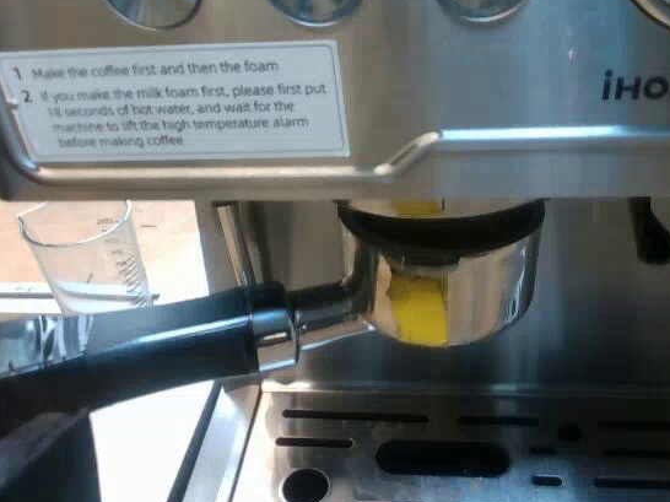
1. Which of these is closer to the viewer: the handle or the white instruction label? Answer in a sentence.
The white instruction label is nearer the lens.
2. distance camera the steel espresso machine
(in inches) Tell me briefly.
Somewhere near 6.0 inches.
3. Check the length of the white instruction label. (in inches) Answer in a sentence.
It comes to about 2.7 inches.
